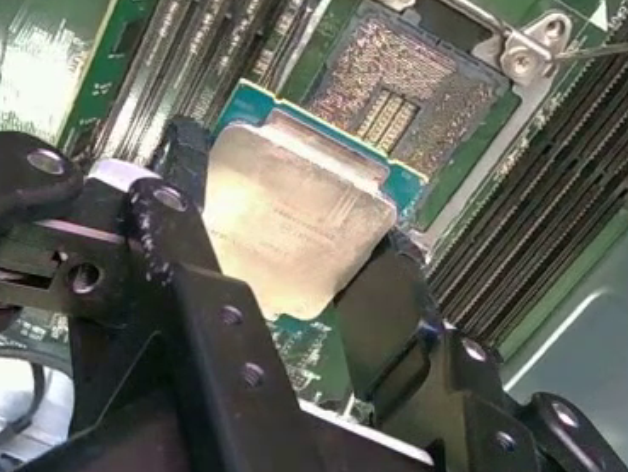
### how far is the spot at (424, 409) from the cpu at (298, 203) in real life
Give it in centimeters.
5.2 centimeters

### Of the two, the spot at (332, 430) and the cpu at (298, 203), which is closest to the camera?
the spot at (332, 430)

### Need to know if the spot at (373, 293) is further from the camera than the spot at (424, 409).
yes

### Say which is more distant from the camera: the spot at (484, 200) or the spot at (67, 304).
the spot at (484, 200)

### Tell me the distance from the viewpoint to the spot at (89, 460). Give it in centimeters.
6.3 centimeters

